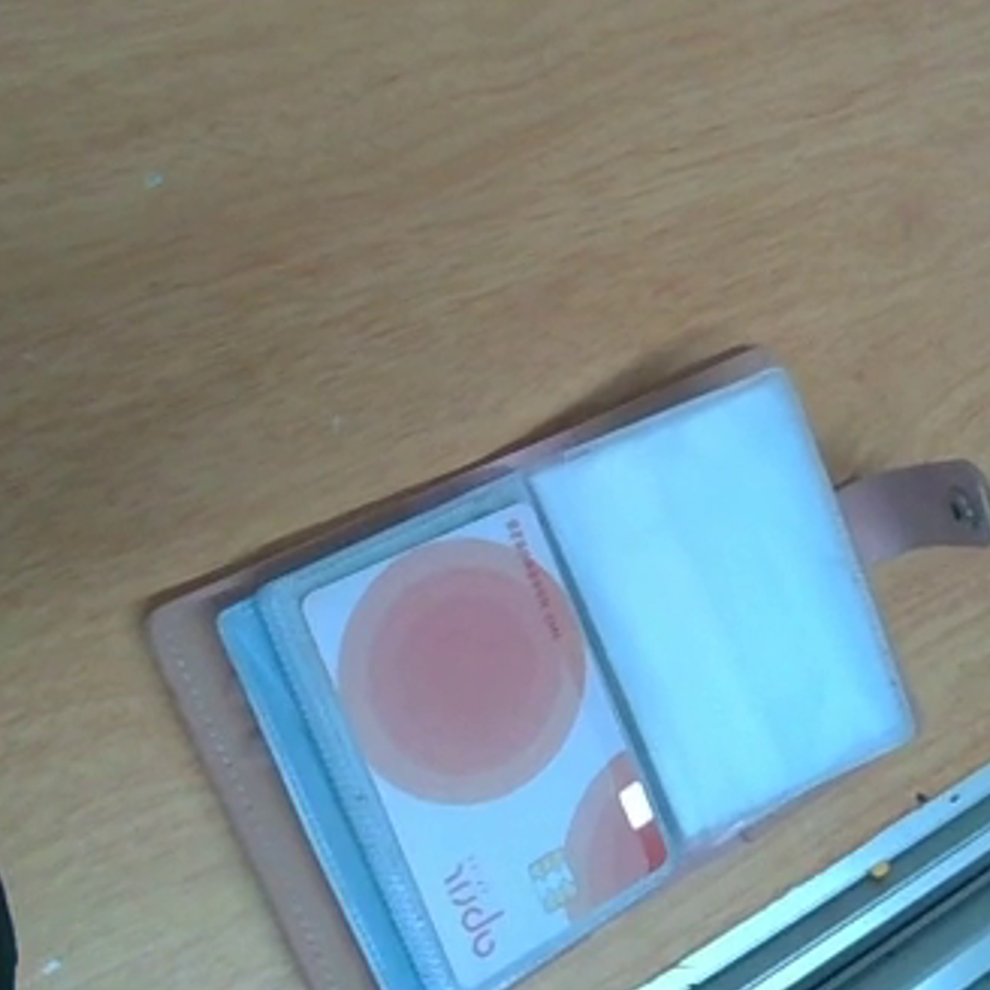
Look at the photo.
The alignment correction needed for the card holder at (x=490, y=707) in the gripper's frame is 1 in left and 3 in down.
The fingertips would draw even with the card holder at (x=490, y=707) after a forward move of 5 in.
